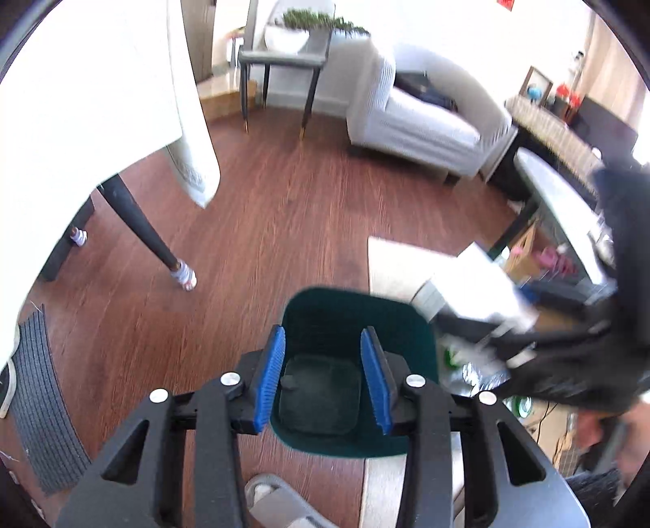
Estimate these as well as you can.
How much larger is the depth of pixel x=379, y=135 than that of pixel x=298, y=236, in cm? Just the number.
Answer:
17.7
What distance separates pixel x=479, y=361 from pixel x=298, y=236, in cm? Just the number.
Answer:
69.1
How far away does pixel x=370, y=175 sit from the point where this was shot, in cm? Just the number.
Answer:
105.4
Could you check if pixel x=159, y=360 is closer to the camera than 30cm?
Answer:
no
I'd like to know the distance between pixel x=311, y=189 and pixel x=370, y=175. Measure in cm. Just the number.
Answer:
31.5
